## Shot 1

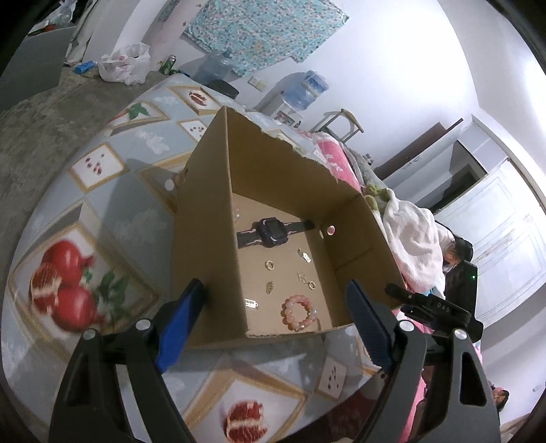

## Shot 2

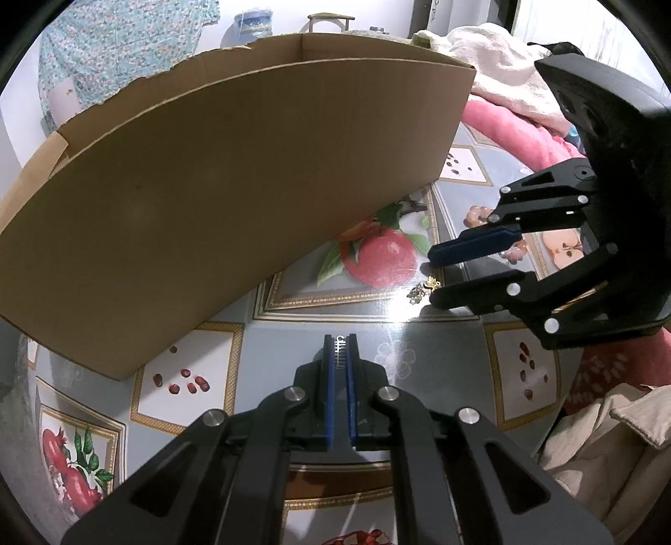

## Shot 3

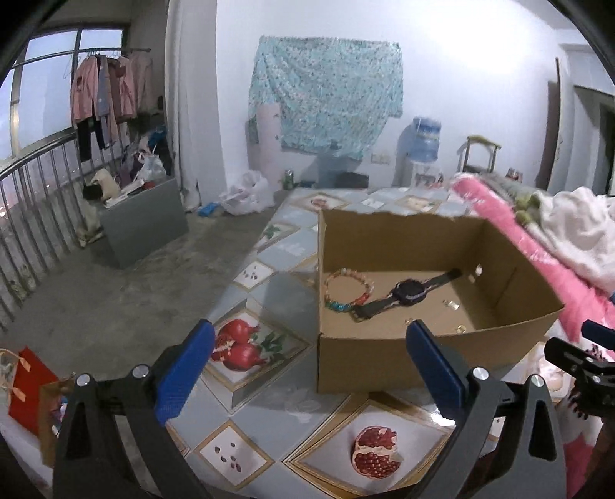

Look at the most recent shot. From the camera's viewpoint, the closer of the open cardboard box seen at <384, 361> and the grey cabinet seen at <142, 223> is the open cardboard box.
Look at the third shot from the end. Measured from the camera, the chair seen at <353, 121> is 1.945 m away.
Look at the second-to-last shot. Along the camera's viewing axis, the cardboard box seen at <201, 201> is 0.077 m out.
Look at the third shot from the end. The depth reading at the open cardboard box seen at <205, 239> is 0.135 m.
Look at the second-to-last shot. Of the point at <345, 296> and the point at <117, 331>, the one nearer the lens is the point at <117, 331>.
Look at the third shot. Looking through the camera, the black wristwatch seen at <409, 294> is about 0.322 m away.
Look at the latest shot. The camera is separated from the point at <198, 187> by 1.731 m.
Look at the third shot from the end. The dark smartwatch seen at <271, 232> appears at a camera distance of 0.293 m.
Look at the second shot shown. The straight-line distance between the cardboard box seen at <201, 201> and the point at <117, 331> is 0.072 m.
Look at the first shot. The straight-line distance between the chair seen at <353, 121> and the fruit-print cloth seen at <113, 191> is 2.351 m.
